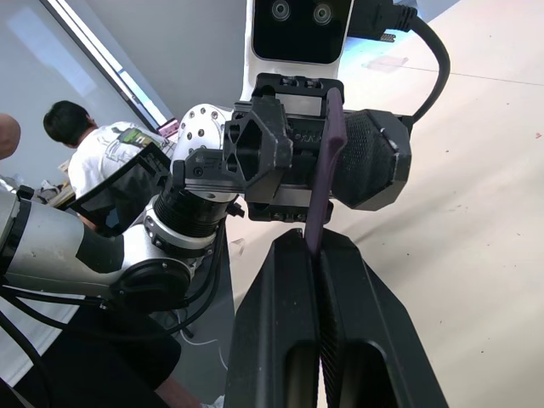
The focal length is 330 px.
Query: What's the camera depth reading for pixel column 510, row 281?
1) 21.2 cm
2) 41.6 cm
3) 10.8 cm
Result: 1
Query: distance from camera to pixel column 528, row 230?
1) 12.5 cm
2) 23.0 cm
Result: 2
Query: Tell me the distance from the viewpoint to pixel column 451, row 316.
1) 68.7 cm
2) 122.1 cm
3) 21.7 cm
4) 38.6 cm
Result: 3
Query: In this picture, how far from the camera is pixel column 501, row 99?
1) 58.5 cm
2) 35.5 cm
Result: 2
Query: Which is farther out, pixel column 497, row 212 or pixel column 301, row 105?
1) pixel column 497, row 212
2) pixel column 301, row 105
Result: 1
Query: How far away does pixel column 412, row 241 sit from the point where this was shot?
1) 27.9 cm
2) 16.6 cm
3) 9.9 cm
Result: 1
